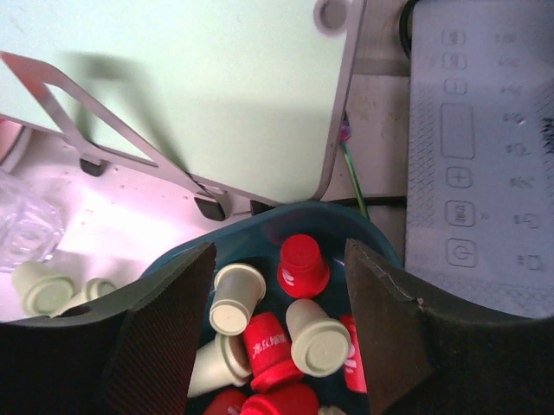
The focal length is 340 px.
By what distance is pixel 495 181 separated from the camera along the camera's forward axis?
0.710 ft

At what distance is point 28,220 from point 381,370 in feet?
0.912

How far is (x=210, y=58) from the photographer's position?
0.608 feet

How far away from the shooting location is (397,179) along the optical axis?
27.8 cm

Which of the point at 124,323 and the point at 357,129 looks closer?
the point at 124,323

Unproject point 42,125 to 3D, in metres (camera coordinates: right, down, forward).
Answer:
(-0.198, -0.070, 0.281)

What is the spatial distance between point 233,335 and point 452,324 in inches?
6.87

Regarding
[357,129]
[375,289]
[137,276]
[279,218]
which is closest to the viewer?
[375,289]

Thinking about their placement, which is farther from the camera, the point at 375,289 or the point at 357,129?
the point at 357,129

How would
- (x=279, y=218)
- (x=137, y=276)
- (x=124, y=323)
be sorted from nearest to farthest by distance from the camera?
1. (x=124, y=323)
2. (x=279, y=218)
3. (x=137, y=276)

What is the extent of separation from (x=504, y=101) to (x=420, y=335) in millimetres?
239

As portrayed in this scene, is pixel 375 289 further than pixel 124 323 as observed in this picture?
Yes

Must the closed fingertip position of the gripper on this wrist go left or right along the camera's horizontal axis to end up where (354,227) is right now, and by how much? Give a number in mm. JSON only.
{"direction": "right", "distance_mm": 51}

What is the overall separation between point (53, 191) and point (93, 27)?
17.4 cm

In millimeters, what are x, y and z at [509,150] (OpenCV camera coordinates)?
(153, -40, 224)

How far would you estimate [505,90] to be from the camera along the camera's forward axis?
24.2cm

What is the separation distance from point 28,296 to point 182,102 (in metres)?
0.179

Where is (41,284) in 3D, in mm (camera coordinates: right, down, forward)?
(-173, 54, 245)

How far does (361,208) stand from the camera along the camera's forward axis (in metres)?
0.265

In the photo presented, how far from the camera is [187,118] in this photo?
8.48 inches

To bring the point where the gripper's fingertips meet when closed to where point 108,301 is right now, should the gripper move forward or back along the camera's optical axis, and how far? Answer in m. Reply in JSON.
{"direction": "back", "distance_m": 0.066}

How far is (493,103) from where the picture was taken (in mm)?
240

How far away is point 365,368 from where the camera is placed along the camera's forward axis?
11.3cm

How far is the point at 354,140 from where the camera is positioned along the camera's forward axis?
0.978 feet

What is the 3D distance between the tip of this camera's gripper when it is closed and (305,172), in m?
0.071

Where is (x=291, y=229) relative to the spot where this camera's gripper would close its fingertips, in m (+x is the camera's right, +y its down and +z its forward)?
(0.013, -0.005, 0.076)

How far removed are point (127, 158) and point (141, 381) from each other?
0.222m
